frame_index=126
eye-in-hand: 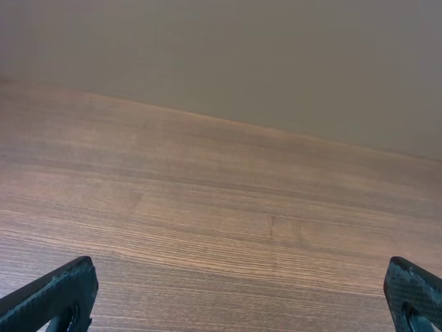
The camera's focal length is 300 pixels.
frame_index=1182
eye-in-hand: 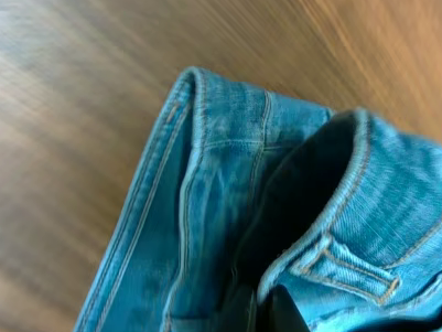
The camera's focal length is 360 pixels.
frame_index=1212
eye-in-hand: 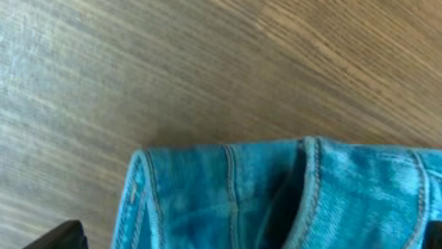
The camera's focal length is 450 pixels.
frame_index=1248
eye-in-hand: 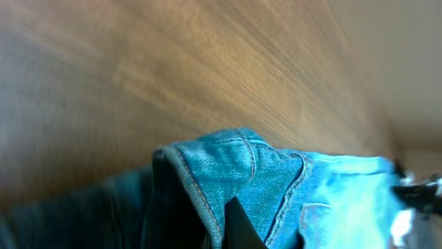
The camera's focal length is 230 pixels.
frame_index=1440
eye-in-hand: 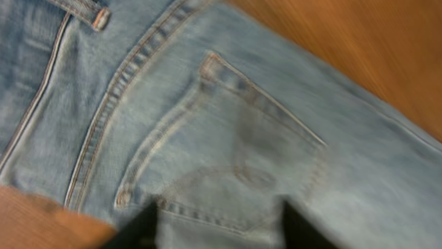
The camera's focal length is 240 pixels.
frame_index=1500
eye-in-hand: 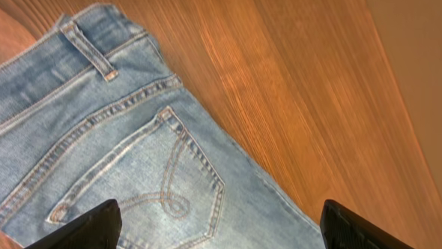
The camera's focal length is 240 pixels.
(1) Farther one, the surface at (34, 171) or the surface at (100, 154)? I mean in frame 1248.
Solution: The surface at (100, 154)
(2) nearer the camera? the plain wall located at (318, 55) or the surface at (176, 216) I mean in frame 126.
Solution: The surface at (176, 216)
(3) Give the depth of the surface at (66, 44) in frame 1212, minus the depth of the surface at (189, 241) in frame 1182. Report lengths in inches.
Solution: 1.2 inches
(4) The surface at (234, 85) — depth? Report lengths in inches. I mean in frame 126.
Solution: About 22.5 inches
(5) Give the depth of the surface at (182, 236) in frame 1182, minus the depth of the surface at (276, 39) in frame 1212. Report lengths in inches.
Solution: -2.2 inches
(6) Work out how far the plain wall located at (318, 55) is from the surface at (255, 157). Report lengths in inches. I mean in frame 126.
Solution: About 8.7 inches
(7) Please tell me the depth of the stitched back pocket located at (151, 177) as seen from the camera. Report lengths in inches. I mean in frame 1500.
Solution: About 10.7 inches
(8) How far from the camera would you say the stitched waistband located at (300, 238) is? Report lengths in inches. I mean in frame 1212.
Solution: About 8.4 inches
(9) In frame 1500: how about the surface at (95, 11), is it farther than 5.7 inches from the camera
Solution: Yes
